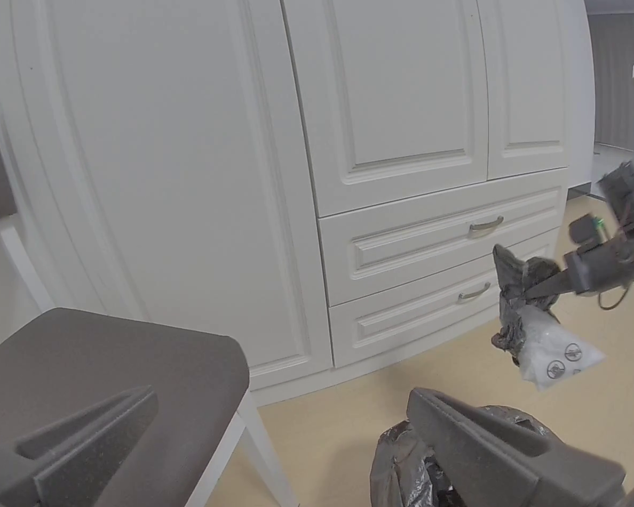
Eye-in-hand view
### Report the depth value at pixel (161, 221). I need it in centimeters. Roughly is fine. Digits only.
38

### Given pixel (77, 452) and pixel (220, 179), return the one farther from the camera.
pixel (220, 179)

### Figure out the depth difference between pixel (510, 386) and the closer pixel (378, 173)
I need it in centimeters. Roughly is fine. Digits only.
11

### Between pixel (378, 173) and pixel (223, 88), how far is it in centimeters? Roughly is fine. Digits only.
28

